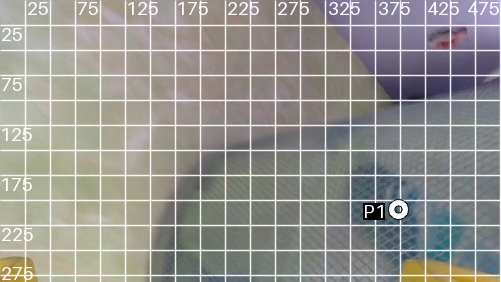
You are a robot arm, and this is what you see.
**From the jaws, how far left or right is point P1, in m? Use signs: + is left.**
-0.074

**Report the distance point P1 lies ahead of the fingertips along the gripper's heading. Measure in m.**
0.061

